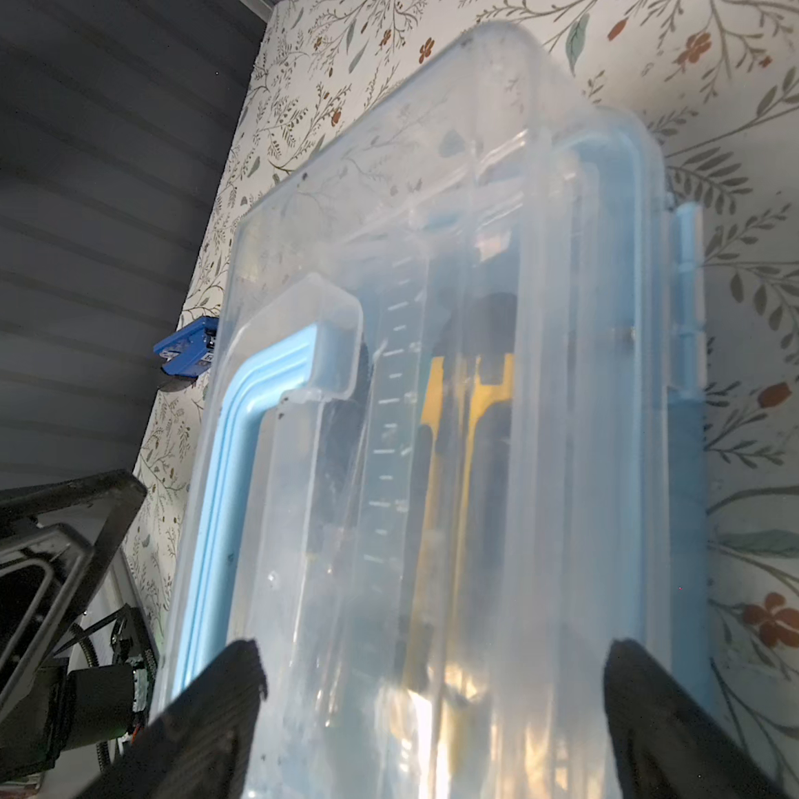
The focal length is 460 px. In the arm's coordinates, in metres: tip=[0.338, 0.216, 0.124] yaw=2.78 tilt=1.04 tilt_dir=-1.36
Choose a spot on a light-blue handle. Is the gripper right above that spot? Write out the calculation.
Light-blue handle: pixel (279, 380)
Where the gripper would land: (634, 624)
Gap right in the image ≈ -0.062 m
Gap up in the image ≈ 0.075 m
Image right, in the arm's axes = (cos(yaw), sin(yaw)) = (cos(2.78), sin(2.78)) = (-0.935, 0.354)
Image up, in the arm's axes = (-sin(yaw), cos(yaw)) = (-0.354, -0.935)
Move = gap right * image right + gap up * image up = -0.062 * (-0.935, 0.354) + 0.075 * (-0.354, -0.935) = (0.031, -0.092) m
Target = tip + move = (0.338, 0.216) + (0.031, -0.092) = (0.369, 0.124) m
Distance to move = sqrt(0.031^2 + (-0.092)^2) = 0.097 m
Lined up (within 0.02 m)? 0.097 >= 0.02, so no
